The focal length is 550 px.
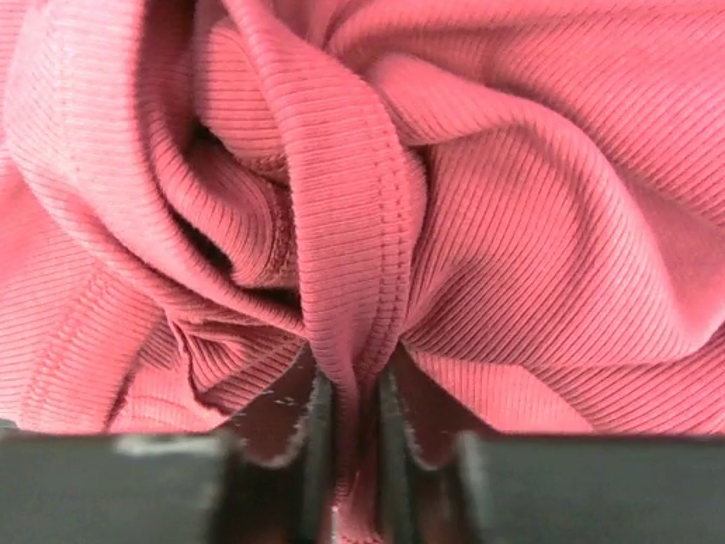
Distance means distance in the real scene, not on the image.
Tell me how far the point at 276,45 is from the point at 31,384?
0.304 ft

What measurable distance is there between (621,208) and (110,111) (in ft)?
0.292

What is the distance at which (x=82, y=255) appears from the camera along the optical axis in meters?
0.120

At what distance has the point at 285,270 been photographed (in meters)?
0.105

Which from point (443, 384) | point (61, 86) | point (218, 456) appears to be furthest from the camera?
point (443, 384)

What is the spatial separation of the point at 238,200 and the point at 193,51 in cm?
2.7

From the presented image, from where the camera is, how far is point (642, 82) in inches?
3.77

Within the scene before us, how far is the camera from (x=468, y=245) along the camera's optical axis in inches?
4.15

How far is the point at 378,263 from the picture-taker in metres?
0.096

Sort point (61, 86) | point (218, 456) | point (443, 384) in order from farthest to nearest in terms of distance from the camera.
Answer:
point (443, 384), point (61, 86), point (218, 456)

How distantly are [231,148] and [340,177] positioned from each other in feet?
0.076

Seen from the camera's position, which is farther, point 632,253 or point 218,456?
point 632,253

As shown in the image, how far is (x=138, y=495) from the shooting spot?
1.24 inches

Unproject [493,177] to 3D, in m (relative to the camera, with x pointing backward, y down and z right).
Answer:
(-0.103, -0.018, 0.025)

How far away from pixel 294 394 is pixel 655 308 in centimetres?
6.9

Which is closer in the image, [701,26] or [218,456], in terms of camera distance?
[218,456]

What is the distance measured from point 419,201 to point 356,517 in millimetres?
65

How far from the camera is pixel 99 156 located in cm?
9.1

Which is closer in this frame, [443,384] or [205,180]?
[205,180]

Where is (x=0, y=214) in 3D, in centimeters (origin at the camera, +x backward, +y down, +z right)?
(-11.7, -1.2, -7.8)

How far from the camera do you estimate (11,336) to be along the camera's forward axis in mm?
121

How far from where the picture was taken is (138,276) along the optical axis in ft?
0.356

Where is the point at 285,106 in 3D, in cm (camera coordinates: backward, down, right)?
(-8.8, -2.7, -1.2)
